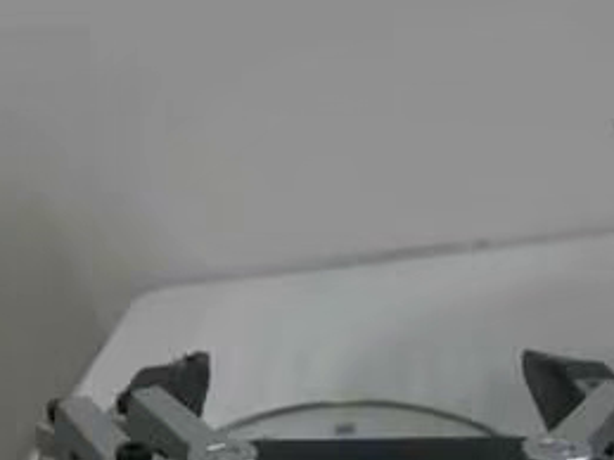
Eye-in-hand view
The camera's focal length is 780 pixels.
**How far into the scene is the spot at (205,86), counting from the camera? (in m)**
0.701 meters

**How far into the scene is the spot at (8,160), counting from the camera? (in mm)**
746 millimeters

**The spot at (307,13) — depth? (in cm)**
66.7 centimeters

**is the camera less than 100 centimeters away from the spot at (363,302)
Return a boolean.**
True

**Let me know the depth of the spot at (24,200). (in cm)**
76.1 centimeters

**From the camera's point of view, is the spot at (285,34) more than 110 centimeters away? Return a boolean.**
False

